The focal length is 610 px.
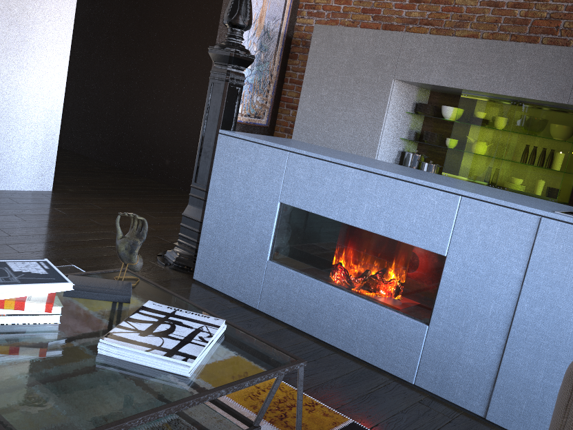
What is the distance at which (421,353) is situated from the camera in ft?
8.24

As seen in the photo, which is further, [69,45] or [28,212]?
[69,45]

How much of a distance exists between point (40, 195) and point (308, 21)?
341 centimetres

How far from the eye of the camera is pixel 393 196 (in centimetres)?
258

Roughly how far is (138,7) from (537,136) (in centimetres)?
428

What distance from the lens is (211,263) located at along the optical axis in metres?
3.25

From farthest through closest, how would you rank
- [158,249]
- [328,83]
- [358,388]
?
1. [328,83]
2. [158,249]
3. [358,388]

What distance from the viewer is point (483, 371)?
7.72 feet

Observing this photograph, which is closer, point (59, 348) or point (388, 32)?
point (59, 348)

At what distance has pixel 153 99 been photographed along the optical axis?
6425 mm

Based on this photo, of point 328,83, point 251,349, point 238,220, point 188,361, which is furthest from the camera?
point 328,83

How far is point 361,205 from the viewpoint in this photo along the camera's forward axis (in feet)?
8.78

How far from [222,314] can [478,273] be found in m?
1.22

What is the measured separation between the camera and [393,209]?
2.58 meters

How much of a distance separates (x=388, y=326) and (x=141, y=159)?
4.56 metres

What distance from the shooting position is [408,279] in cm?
256

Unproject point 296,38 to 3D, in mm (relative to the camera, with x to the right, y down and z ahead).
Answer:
(108, -1918, 6642)

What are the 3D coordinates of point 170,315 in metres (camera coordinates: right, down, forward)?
(-0.30, 0.26, 1.59)

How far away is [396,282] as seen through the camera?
260 cm

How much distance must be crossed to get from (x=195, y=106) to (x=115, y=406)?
5.11 meters

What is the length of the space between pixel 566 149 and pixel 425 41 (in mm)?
1373

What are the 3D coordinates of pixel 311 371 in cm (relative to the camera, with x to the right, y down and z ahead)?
(10, 64, 249)

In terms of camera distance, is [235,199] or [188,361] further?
[235,199]
